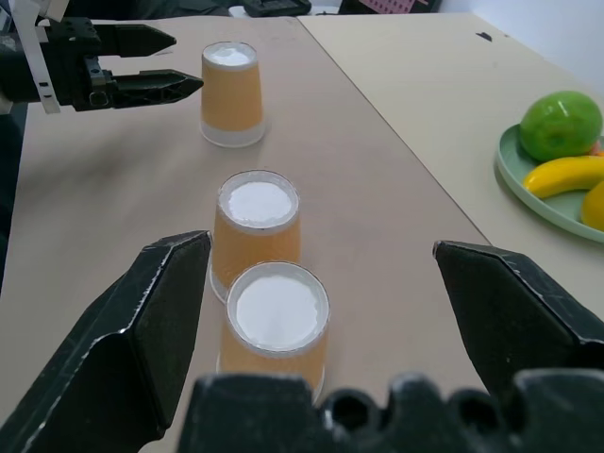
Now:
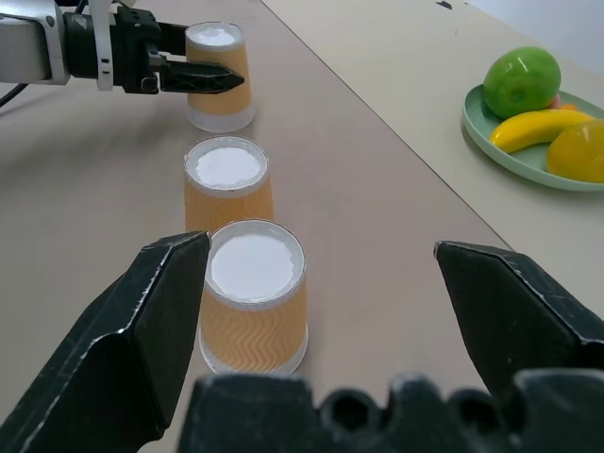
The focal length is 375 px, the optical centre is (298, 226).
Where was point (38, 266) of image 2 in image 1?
[68, 280]
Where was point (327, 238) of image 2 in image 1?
[350, 274]
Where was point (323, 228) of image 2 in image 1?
[347, 264]
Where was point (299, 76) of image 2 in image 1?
[333, 103]
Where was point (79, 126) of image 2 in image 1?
[117, 141]
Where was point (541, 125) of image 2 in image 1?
[578, 172]
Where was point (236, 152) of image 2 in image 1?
[268, 187]
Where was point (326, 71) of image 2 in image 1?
[360, 99]
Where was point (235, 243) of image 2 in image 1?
[261, 284]
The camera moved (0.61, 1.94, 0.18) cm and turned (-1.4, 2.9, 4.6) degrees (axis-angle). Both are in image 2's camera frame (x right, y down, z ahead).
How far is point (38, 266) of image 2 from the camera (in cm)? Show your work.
Same point in image 1: (68, 280)
Lens distortion: small
Without the rotation = (68, 280) rotated by (1.4, -2.9, -4.6) degrees = (47, 292)
Shift in y = 292 - 266 = 26 px
Pixels from centre = 292 - 226 = 66 px
Depth = (focal length * move down - pixels from centre * move ahead) / shift = (375 * 1.94 - 66 * 0.18) / 26 = (727.5 - 11.88) / 26 = 715.62 / 26 = 27.5 cm
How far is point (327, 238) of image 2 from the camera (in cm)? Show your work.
Same point in image 1: (350, 274)
Lens distortion: small
Without the rotation = (350, 274) rotated by (1.4, -2.9, -4.6) degrees = (334, 261)
Shift in y = 261 - 238 = 23 px
Pixels from centre = 261 - 226 = 35 px
Depth = (focal length * move down - pixels from centre * move ahead) / shift = (375 * 1.94 - 35 * 0.18) / 23 = (727.5 - 6.3) / 23 = 721.2 / 23 = 31.4 cm
